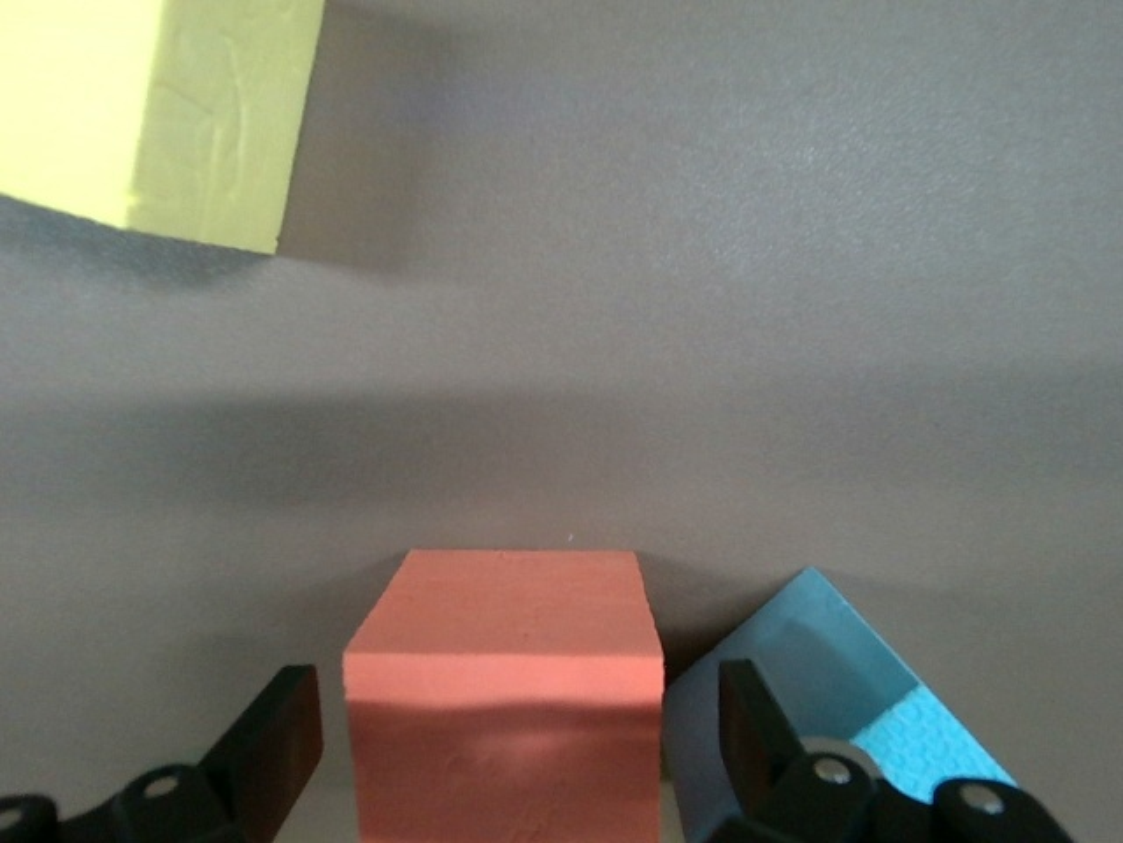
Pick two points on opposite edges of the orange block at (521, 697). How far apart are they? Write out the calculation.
Real span ~ 5.8 cm
Opposite edges: (346, 697), (660, 697)
Span in pixels = 660 - 346 = 314 px
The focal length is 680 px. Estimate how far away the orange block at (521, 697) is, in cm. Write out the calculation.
Distance from the camera = focal length * real span / span in pixels = 680 * 5.8 / 314 = 12.6 cm
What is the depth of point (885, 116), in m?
0.166
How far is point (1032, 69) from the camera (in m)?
0.165
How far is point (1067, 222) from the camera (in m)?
0.170
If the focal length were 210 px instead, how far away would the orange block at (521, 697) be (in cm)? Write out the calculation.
Distance from the camera = focal length * real span / span in pixels = 210 * 5.8 / 314 = 3.9 cm
